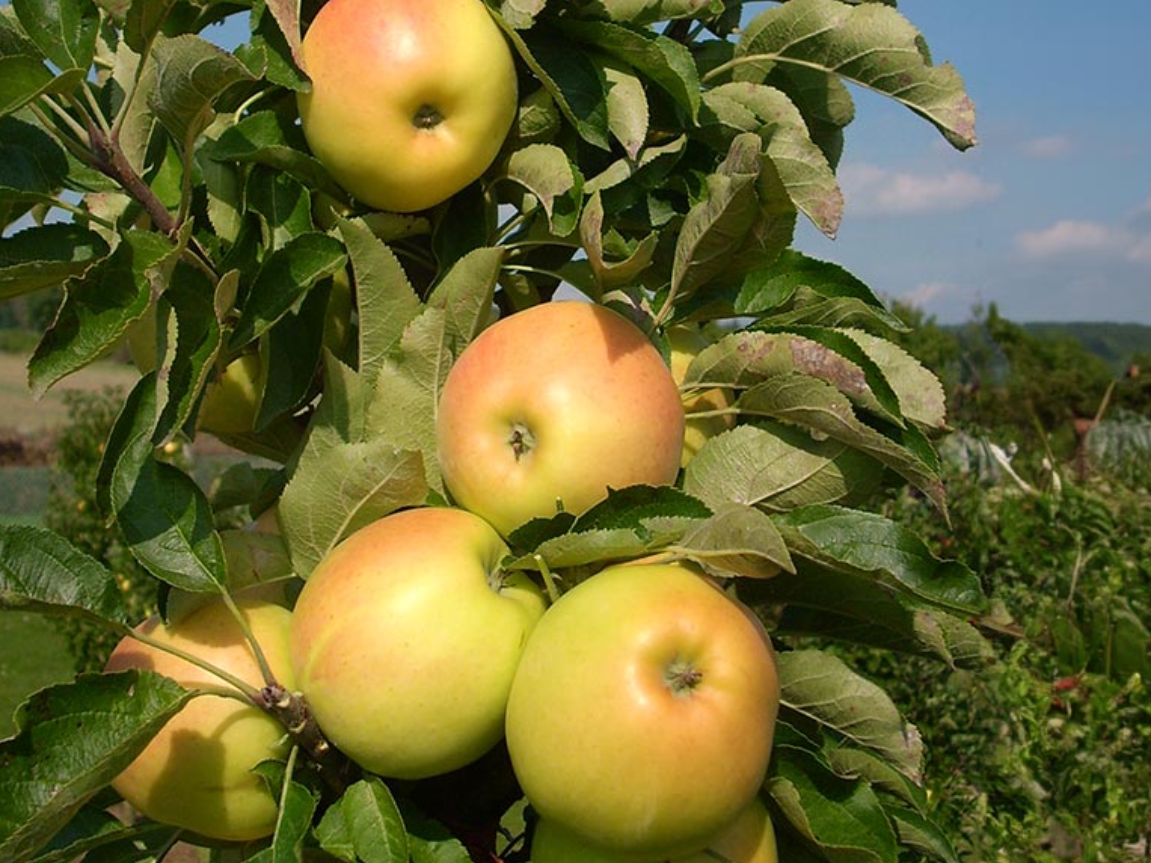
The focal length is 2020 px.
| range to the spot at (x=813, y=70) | 27.1 inches |
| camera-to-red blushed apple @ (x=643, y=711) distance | 20.7 inches |
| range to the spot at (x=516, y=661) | 22.1 inches |
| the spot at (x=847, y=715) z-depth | 23.9 inches |
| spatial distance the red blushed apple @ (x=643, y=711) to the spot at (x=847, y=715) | 4.3 inches |
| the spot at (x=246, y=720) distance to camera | 22.9 inches |
